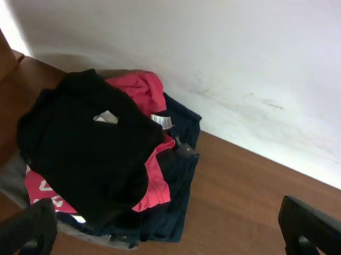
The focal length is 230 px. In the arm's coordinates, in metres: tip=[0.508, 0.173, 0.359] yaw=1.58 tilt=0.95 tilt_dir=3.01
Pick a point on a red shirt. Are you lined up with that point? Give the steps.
Red shirt: pixel (137, 89)
Where the gripper would land if lowered vertically: (130, 236)
Offset right in the image ≈ -0.009 m (measured in the arm's xy plane; from this camera angle, the point appears right of the landing spot)
Offset up in the image ≈ 0.241 m
Image right, in the arm's axes = (cos(yaw), sin(yaw)) = (cos(1.58), sin(1.58)) = (-0.009, 1.000)
Image up, in the arm's axes = (-sin(yaw), cos(yaw)) = (-1.000, -0.009)
Move = offset right × image right + offset up × image up = -0.009 × (-0.009, 1.000) + 0.241 × (-1.000, -0.009) = (-0.241, -0.011) m
Goal = tip + move = (0.508, 0.173) + (-0.241, -0.011) = (0.267, 0.162) m
Distance to move = √((-0.241)² + (-0.011)²) = 0.241 m
Lined up (within 0.02 m)? 0.241 ≥ 0.02, so no
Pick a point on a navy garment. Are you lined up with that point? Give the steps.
Navy garment: pixel (183, 166)
Where the gripper would land if lowered vertically: (130, 236)
Offset right in the image ≈ 0.086 m
Offset up in the image ≈ 0.115 m
Image right, in the arm's axes = (cos(yaw), sin(yaw)) = (cos(1.58), sin(1.58)) = (-0.009, 1.000)
Image up, in the arm's axes = (-sin(yaw), cos(yaw)) = (-1.000, -0.009)
Move = offset right × image right + offset up × image up = 0.086 × (-0.009, 1.000) + 0.115 × (-1.000, -0.009) = (-0.116, 0.085) m
Goal = tip + move = (0.508, 0.173) + (-0.116, 0.085) = (0.392, 0.258) m
Distance to move = √((-0.116)² + 0.085²) = 0.144 m
Lined up (within 0.02 m)? 0.144 ≥ 0.02, so no
